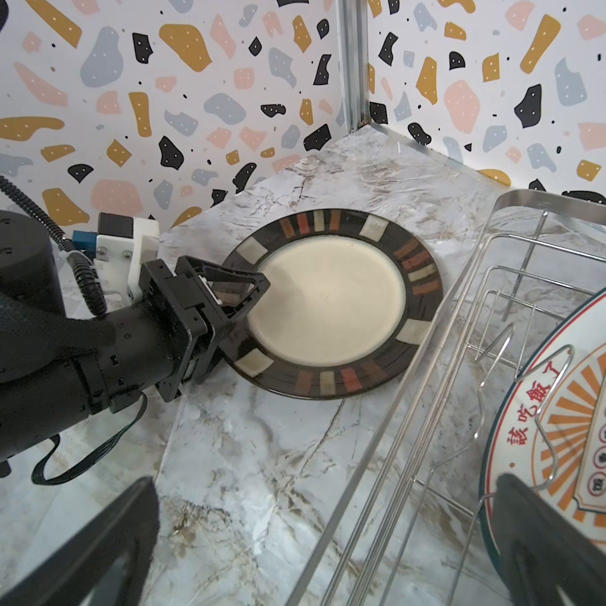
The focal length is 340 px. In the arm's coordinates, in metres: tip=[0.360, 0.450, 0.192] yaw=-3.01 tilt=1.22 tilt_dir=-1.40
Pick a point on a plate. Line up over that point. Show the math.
Plate: pixel (332, 333)
Where the gripper would land: (354, 574)
Offset right in the picture ≈ -0.008 m
Offset up in the picture ≈ 0.167 m
Picture right, in the arm's axes = (cos(yaw), sin(yaw)) = (cos(-3.01), sin(-3.01)) = (-0.991, -0.131)
Picture up, in the arm's axes = (-sin(yaw), cos(yaw)) = (0.131, -0.991)
Move = offset right × picture right + offset up × picture up = -0.008 × (-0.991, -0.131) + 0.167 × (0.131, -0.991) = (0.030, -0.164) m
Target = tip + move = (0.360, 0.450) + (0.030, -0.164) = (0.390, 0.286) m
Length of the move = √(0.030² + (-0.164)²) = 0.167 m
Lined up already (within 0.02 m)? 0.167 ≥ 0.02, so no
